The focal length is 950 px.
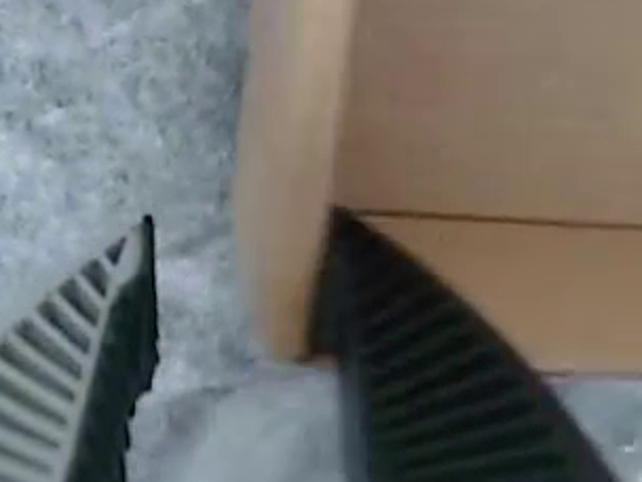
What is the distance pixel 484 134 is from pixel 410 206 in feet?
0.054

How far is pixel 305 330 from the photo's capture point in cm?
12.7

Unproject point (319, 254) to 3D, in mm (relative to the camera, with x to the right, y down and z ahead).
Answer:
(0, 2, 126)

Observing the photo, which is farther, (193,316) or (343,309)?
(193,316)

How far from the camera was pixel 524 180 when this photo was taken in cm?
15.6

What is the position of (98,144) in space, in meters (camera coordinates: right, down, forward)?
(-0.034, -0.014, 0.142)

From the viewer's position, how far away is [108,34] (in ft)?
0.446

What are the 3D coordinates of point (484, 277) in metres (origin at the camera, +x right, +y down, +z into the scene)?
(0.025, 0.005, 0.148)

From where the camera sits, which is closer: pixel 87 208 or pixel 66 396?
pixel 66 396

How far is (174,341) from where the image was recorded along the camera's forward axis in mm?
155

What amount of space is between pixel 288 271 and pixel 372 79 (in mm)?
38

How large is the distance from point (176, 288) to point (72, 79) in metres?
0.037

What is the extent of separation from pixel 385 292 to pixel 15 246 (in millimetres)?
64

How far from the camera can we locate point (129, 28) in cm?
13.6

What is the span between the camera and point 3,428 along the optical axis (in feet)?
0.311

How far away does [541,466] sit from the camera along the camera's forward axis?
0.090m

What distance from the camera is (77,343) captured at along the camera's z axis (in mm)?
108

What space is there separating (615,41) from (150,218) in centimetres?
7.7

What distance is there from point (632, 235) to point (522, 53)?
0.037 m

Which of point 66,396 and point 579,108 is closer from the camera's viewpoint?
point 66,396

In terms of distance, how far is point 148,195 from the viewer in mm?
146
